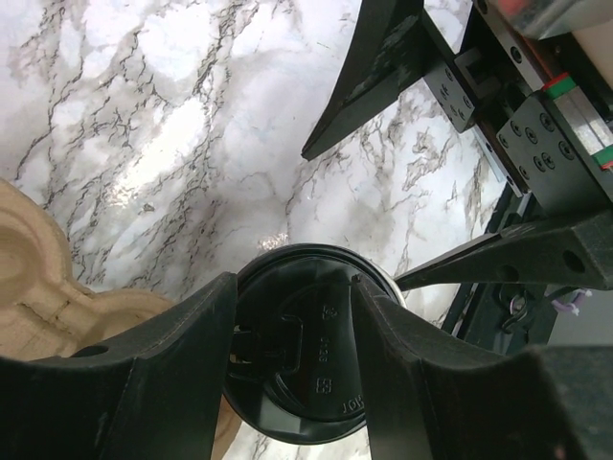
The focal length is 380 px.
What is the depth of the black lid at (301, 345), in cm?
15.6
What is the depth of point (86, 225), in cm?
22.8
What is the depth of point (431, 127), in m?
0.381
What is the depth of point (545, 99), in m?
0.108
